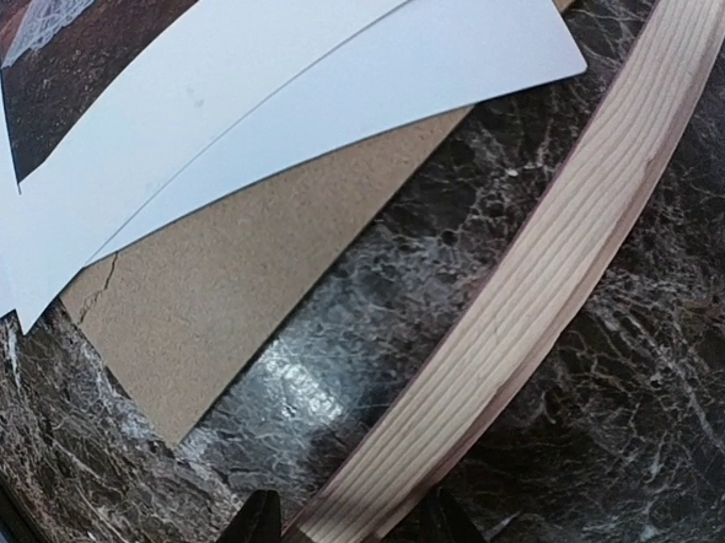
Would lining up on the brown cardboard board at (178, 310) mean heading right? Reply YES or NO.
NO
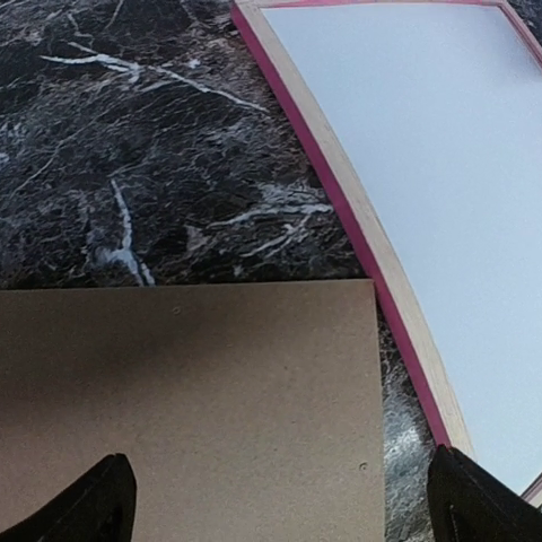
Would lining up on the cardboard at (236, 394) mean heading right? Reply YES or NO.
NO
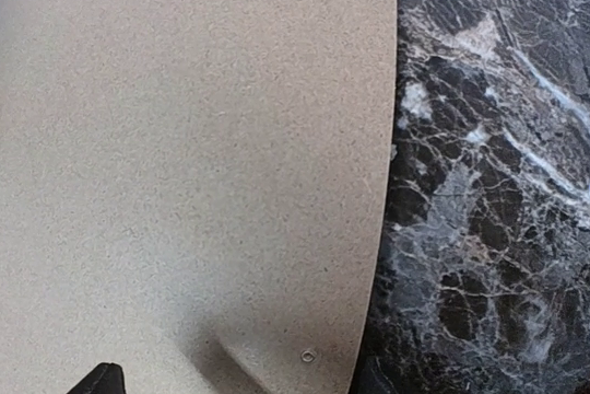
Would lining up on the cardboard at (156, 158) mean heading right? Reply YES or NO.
NO
